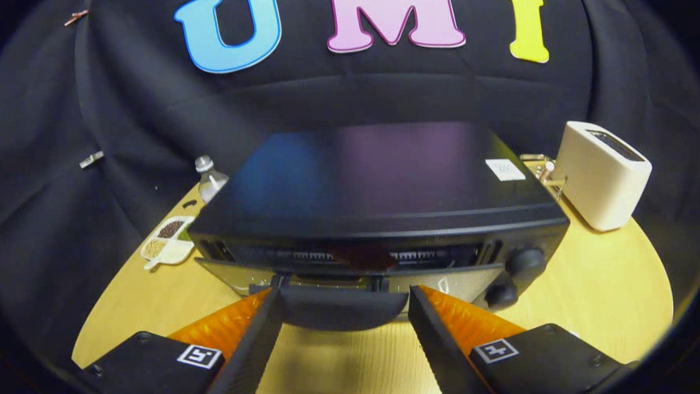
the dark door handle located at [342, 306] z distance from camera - 139mm
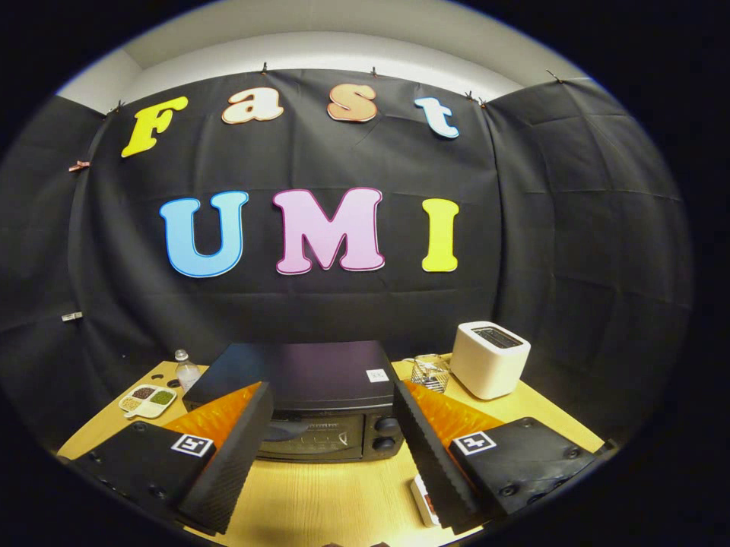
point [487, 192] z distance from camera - 926mm
